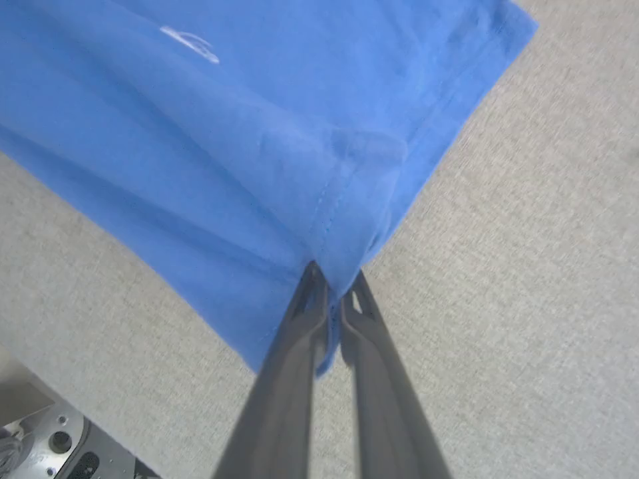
Pixel (63,213) has a depth from the camera of 17.6 cm.
In camera coordinates, pixel (255,38) has a depth of 17.5 cm.
The z-distance from the camera to pixel (573,35) is 19.1 cm.
The distance from the camera to pixel (371,142) comes out to 16.3 cm.
The estimated depth of pixel (337,148) from the camera is 16.0 cm.
Pixel (573,35) lies at a distance from pixel (99,247) of about 29.8 cm.
In camera coordinates, pixel (160,157) has a depth of 16.6 cm.
